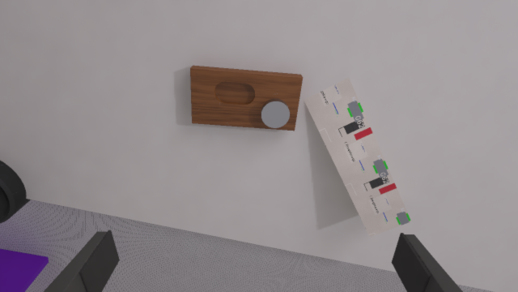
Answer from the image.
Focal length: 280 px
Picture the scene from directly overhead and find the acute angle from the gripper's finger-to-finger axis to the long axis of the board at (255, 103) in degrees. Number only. 4
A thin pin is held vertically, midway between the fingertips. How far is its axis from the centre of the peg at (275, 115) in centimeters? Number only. 2.2
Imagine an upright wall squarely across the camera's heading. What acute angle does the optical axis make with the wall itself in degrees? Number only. 27
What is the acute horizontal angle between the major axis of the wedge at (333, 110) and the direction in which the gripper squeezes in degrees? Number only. 61
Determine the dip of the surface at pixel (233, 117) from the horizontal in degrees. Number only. 0
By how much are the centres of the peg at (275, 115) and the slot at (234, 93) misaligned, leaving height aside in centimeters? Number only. 4.1
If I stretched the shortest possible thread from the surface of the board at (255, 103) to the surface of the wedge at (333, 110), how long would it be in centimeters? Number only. 0.6
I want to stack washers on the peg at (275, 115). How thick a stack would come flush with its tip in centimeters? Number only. 0.8
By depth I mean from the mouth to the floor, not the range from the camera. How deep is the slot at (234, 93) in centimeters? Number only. 0.5
